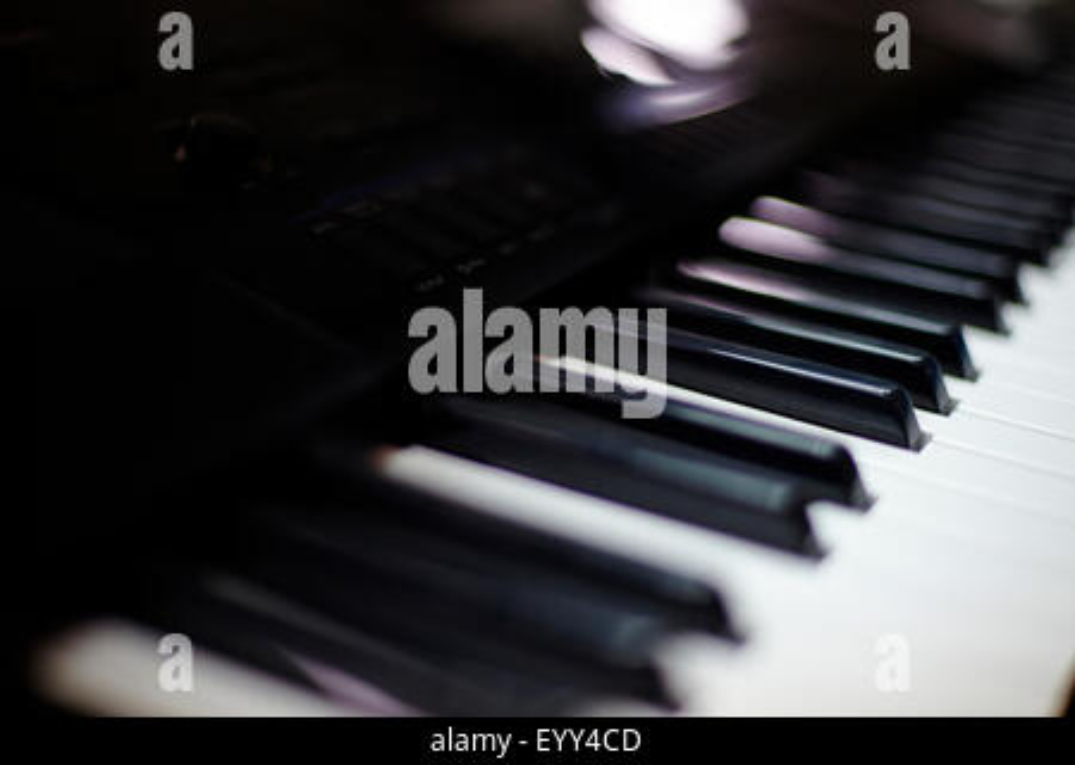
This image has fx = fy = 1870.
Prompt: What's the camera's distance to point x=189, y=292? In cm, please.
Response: ~35.5 cm.

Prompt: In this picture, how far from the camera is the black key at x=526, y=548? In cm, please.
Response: ~32.8 cm.

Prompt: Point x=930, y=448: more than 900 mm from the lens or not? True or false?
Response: False.

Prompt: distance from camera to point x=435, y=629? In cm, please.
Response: ~30.5 cm.

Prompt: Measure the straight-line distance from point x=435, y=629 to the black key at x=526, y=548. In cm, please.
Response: ~3.0 cm.

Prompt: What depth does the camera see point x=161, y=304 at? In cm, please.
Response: ~34.8 cm.

